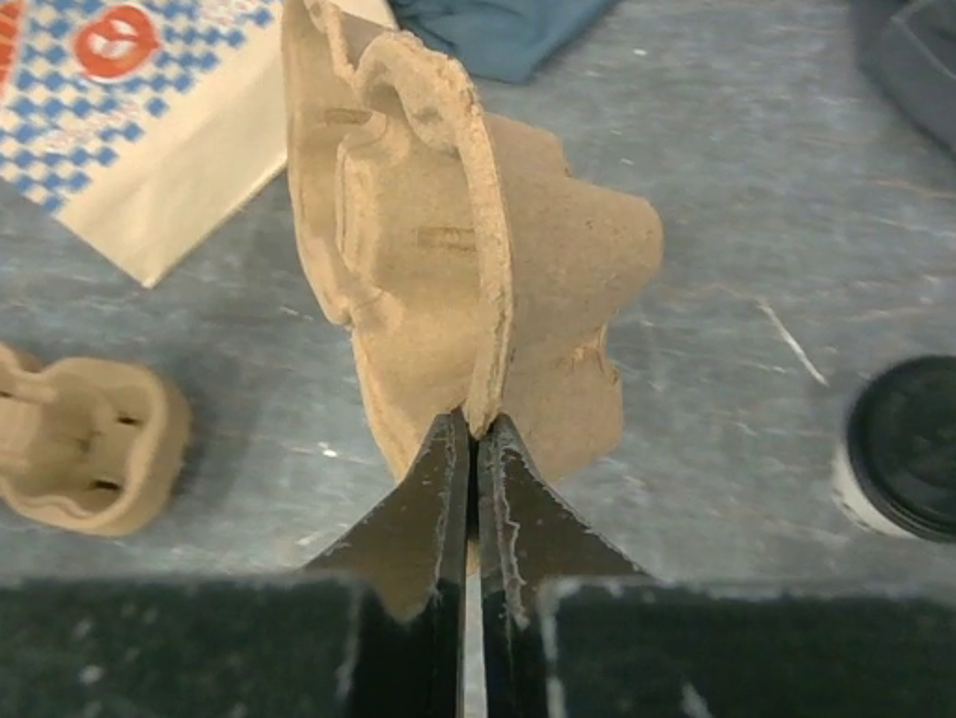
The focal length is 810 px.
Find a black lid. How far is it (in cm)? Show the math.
Pixel: (945, 431)
Endpoints: (949, 357), (949, 539)
Size in pixels = 539 - 357 = 182 px
Actual size ≈ 8.6 cm
Distance from the camera = focal length * actual size / size in pixels = 810 * 8.6 / 182 = 38.3 cm
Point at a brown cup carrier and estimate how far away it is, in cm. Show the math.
Pixel: (56, 439)
Endpoints: (9, 505), (43, 367)
Size in pixels = sqrt((43 - 9)^2 + (505 - 367)^2) = 142 px
Actual size ≈ 8.9 cm
Distance from the camera = focal length * actual size / size in pixels = 810 * 8.9 / 142 = 50.8 cm
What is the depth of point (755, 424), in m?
0.504
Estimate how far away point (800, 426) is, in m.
0.499
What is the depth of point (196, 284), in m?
0.611
